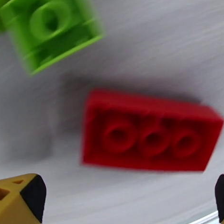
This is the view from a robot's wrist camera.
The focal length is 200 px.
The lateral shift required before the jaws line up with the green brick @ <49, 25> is 0.031 m left.
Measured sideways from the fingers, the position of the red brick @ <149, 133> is 0.009 m right.
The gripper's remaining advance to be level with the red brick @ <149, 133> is 0.010 m.
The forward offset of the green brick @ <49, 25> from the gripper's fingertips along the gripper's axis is 0.019 m.
